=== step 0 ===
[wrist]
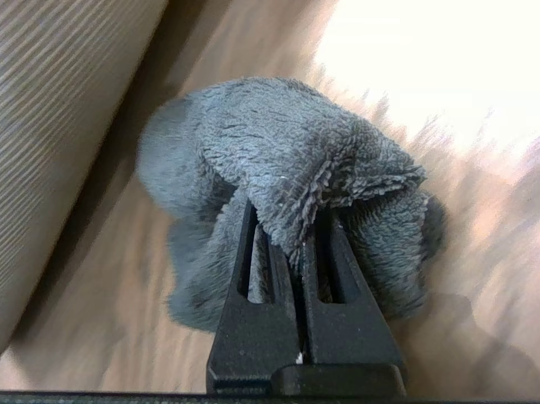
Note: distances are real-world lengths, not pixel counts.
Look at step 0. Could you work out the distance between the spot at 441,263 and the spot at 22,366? 37.3 centimetres.
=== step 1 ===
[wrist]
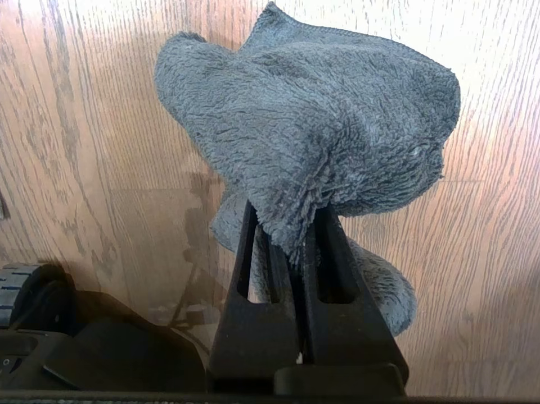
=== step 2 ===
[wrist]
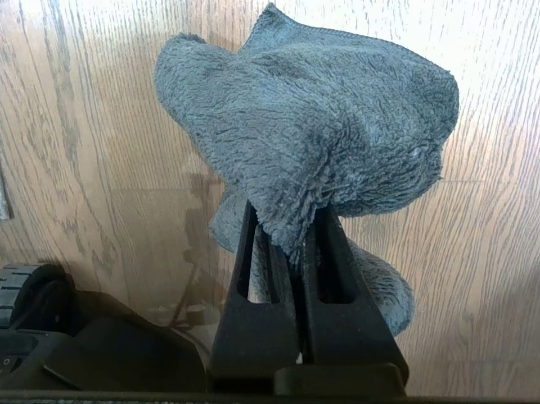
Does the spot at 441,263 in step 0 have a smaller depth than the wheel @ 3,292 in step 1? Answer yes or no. Yes.
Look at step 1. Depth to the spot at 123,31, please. 42.0 centimetres.
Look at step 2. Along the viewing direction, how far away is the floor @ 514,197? 46.4 centimetres.
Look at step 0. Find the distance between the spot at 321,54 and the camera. 17.4 centimetres.
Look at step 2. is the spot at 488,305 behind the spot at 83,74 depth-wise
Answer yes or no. Yes.
